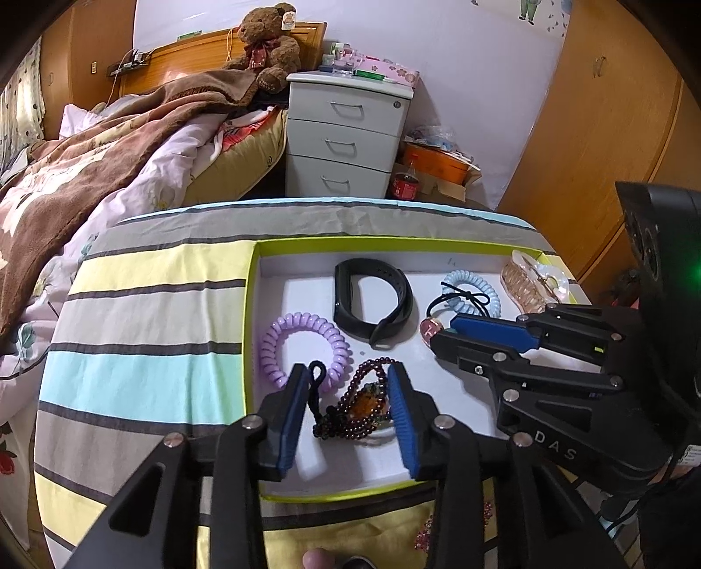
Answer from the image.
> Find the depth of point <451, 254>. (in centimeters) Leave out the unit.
21.1
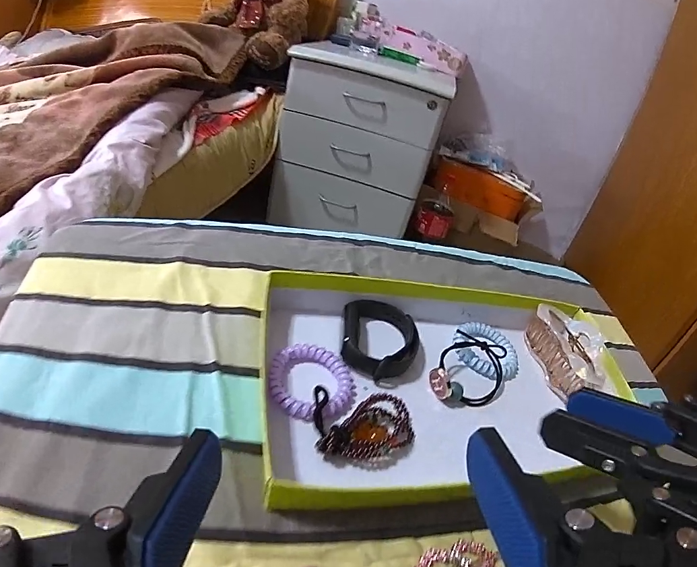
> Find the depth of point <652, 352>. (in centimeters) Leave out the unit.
71.5
